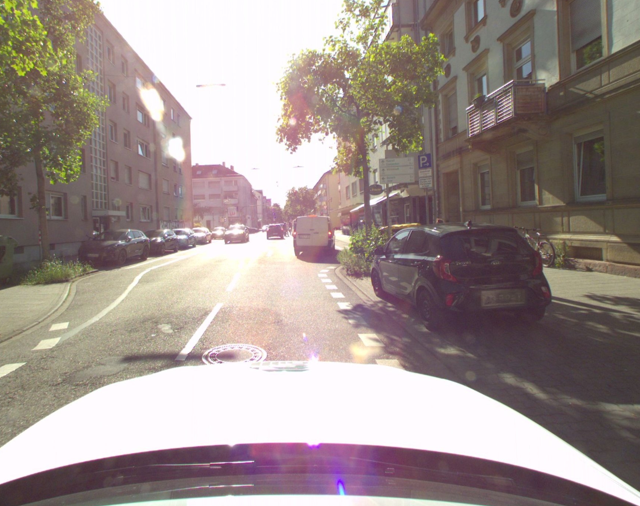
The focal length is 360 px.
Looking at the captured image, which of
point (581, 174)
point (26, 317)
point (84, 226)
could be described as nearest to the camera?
point (26, 317)

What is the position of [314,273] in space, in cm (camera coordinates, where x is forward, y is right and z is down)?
(1136, -27, 61)

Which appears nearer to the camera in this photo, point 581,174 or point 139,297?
point 139,297

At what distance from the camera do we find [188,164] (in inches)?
1683

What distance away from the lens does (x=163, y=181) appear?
33753 millimetres

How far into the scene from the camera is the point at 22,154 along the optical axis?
34.7 feet

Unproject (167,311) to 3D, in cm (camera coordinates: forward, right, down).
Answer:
(639, -286, 107)

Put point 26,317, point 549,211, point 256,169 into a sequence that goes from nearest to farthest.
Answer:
point 26,317 → point 549,211 → point 256,169

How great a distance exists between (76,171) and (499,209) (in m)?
14.0

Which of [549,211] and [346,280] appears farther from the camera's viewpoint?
[549,211]

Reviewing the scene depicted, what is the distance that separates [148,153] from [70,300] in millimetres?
25657

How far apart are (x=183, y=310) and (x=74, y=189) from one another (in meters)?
17.0

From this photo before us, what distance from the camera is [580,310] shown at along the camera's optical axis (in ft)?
20.2

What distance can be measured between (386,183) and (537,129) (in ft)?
13.9

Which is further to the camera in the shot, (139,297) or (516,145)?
(516,145)

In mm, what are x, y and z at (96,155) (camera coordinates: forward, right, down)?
(20999, -14480, -6177)

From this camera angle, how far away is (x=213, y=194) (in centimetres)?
7615

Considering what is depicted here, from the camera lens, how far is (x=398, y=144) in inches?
435

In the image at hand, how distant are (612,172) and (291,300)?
25.6 ft

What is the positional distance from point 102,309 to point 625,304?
360 inches

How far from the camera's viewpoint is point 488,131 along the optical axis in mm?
11547

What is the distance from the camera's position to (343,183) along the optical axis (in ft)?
142

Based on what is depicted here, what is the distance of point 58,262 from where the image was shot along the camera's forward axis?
1105cm
